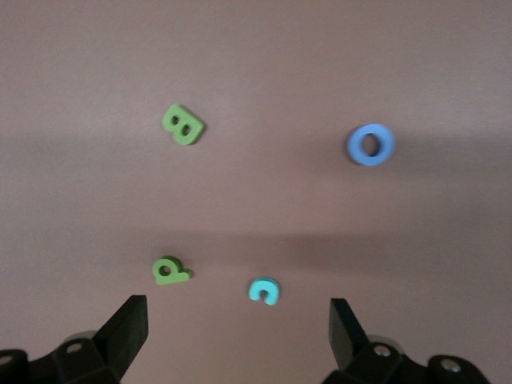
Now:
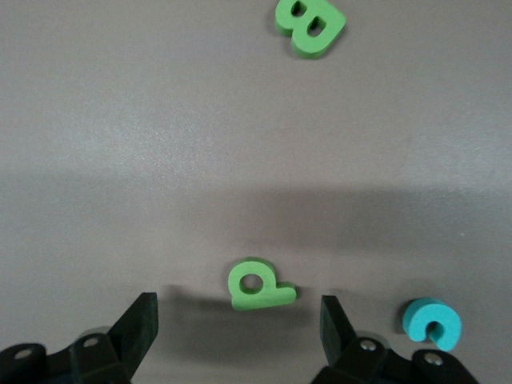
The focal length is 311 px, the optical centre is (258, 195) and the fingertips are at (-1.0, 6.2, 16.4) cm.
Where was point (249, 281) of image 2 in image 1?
[164, 269]
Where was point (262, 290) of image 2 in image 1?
[171, 274]
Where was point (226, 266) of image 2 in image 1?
[152, 261]
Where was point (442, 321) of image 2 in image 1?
[267, 289]
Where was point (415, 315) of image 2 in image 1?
[253, 286]
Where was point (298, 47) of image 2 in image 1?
[177, 142]
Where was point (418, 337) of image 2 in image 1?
[255, 297]
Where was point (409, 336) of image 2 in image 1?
[250, 297]
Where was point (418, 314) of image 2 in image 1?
[255, 286]
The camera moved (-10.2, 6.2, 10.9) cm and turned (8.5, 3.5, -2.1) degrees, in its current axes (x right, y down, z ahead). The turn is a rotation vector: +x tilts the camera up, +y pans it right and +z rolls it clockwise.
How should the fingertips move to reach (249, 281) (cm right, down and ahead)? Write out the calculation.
Match in image 1: (164, 269)
Lens distortion: small
Corrected for the turn = (164, 269) rotated by (-8.5, -3.5, 2.1) degrees = (134, 318)
Shift in x = 134 - 249 = -115 px
Pixels from centre = 134 - 258 = -124 px
Depth = (focal length * move right - pixels from centre * move ahead) / shift = (311 * (-10.2) - (-124) * 10.9) / (-115) = (-3172.2 - (-1351.6)) / (-115) = -1820.6 / (-115) = 15.8 cm
Right of the camera = (x - centre x) * depth / focal length = (249 - 258) * 15.8 / 311 = -0.5 cm
Down from the camera = (y - centre y) * depth / focal length = (281 - 195) * 15.8 / 311 = 4.4 cm
From the fingertips = (right, down, depth) - fingertips = (-0.5, 4.4, 15.8) - (-1.0, 6.2, 16.4) = (0.5, -1.8, -0.6) cm
If I closed now, would that point be between the fingertips? no
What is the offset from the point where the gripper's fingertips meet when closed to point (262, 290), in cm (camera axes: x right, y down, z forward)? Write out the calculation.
Match in image 1: (171, 274)
Lens distortion: small
Corrected for the turn = (171, 274) rotated by (-8.5, -3.5, 2.1) degrees = (141, 324)
Shift in x = 141 - 262 = -121 px
Pixels from centre = 141 - 258 = -117 px
Depth = (focal length * move right - pixels from centre * move ahead) / shift = (311 * (-10.2) - (-117) * 10.9) / (-121) = (-3172.2 - (-1275.3)) / (-121) = -1896.9 / (-121) = 15.7 cm
Right of the camera = (x - centre x) * depth / focal length = (262 - 258) * 15.7 / 311 = 0.2 cm
Down from the camera = (y - centre y) * depth / focal length = (290 - 195) * 15.7 / 311 = 4.8 cm
From the fingertips = (right, down, depth) - fingertips = (0.2, 4.8, 15.7) - (-1.0, 6.2, 16.4) = (1.2, -1.4, -0.7) cm
If I closed now, would that point be between the fingertips? maybe
